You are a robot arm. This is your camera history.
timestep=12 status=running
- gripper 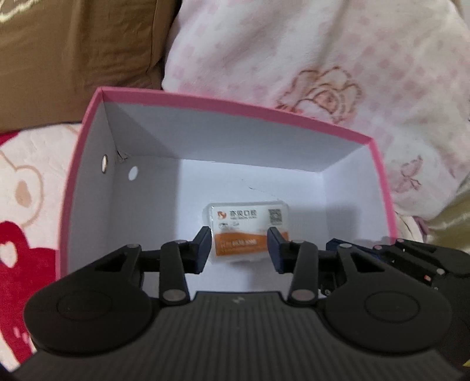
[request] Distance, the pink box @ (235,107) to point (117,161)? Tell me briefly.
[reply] 5.7 in
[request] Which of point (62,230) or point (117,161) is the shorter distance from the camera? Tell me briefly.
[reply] point (62,230)
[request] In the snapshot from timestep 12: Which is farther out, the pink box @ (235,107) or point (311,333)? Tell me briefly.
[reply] The pink box @ (235,107).
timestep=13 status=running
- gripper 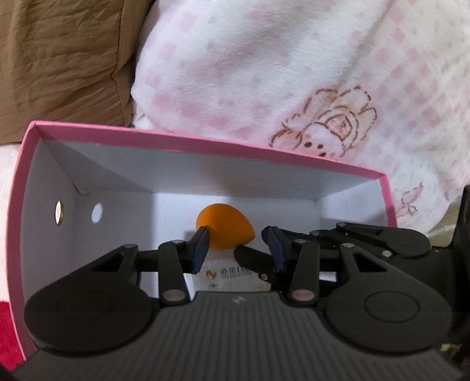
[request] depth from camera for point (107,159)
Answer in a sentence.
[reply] The camera is 4.3 in from point (107,159).
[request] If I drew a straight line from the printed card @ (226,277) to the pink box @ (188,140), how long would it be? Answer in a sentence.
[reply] It comes to 4.5 in.
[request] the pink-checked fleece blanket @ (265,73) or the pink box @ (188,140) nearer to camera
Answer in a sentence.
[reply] The pink box is in front.
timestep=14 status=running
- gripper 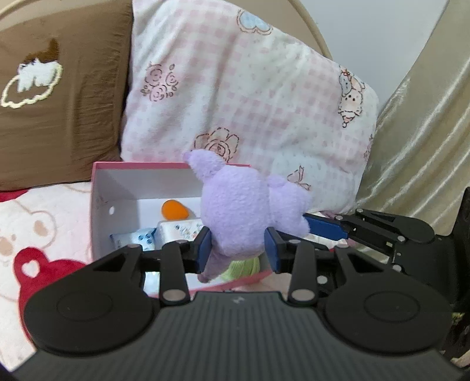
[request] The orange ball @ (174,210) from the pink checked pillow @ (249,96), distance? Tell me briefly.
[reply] Roughly 10.0 in in a straight line.
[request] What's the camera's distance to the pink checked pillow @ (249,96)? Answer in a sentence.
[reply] I'd say 15.7 in.
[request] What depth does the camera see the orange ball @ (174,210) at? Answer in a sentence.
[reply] I'd say 14.9 in.
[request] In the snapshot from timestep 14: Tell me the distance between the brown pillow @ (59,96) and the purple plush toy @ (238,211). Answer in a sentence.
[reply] My estimate is 14.2 in.
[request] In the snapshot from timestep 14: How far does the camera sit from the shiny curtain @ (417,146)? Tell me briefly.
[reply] About 24.4 in.
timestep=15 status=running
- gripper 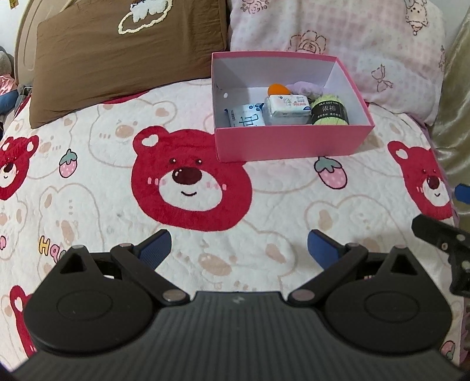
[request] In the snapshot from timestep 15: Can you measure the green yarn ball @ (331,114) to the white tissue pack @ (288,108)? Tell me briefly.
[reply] Around 3.3 in, point to point.
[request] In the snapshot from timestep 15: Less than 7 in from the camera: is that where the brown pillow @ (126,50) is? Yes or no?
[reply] No.
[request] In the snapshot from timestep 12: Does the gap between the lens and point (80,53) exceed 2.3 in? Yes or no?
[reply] Yes.
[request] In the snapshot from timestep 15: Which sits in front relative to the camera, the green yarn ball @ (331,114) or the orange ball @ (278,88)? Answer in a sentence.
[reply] The green yarn ball is in front.
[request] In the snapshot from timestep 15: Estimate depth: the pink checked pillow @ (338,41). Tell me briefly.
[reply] Somewhere near 16.2 in.
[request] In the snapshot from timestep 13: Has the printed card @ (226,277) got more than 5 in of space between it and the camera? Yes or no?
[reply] Yes.
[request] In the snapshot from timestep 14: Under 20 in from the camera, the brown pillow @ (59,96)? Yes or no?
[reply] Yes.
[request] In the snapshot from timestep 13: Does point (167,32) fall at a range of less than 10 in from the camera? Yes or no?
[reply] Yes.
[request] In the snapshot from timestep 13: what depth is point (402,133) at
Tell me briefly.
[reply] About 8.0 in from the camera.
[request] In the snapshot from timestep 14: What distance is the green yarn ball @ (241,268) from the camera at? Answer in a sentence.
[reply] I'd estimate 12.7 in.
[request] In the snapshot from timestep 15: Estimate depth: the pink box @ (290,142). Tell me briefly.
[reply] Depth: 14.4 in.
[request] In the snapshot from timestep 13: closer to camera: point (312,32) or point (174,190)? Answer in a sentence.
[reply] That would be point (312,32).
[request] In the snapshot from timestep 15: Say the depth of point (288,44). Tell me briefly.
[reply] Looks like 17.1 in.
